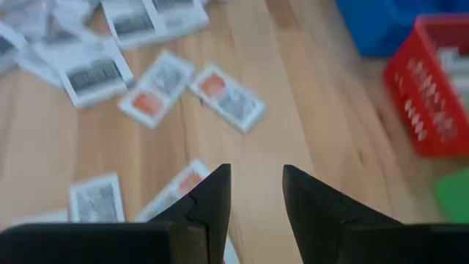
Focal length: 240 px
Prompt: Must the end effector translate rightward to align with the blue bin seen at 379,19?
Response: yep

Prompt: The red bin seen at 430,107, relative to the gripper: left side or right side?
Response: right

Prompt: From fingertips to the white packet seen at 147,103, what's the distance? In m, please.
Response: 0.121

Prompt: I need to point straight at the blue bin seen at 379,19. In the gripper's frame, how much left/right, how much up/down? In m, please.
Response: 0.113 right; 0.074 up

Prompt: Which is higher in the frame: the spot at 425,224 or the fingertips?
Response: the fingertips

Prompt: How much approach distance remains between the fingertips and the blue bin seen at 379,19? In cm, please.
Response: 12.8

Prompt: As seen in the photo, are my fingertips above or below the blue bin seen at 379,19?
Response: below

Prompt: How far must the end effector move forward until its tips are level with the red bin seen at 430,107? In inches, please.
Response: 3.3

